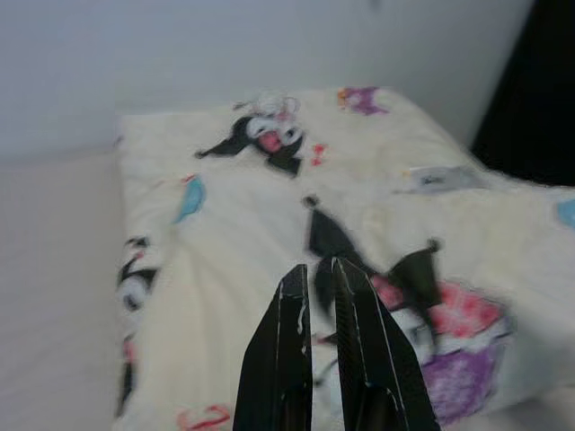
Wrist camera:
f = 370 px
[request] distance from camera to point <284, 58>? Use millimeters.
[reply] The camera is 806 millimeters from point <284, 58>.
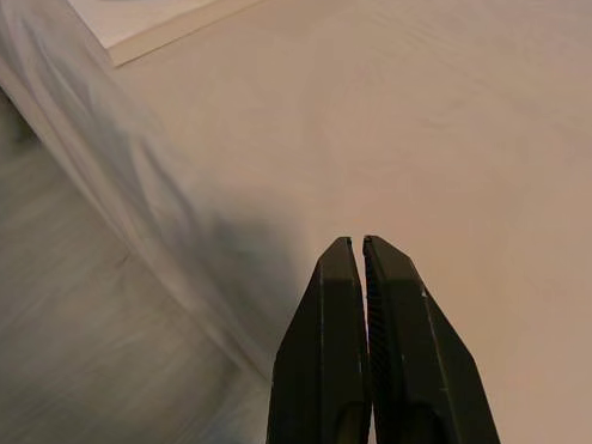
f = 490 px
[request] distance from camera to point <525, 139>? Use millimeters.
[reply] The camera is 316 millimeters from point <525, 139>.
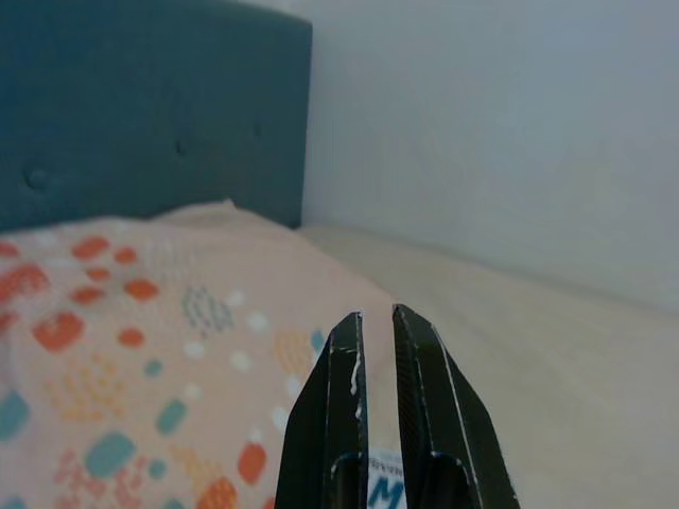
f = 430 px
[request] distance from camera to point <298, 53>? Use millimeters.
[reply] The camera is 863 millimeters from point <298, 53>.
